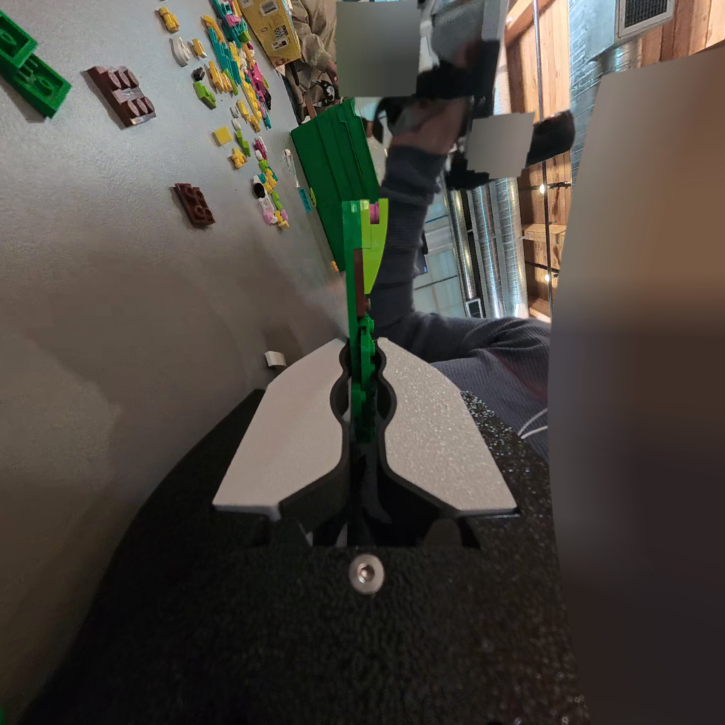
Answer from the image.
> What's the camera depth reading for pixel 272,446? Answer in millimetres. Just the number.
77
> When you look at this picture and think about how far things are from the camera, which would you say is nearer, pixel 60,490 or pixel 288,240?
pixel 60,490
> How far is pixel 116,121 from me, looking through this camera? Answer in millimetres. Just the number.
108
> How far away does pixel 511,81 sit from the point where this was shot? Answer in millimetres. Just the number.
4403
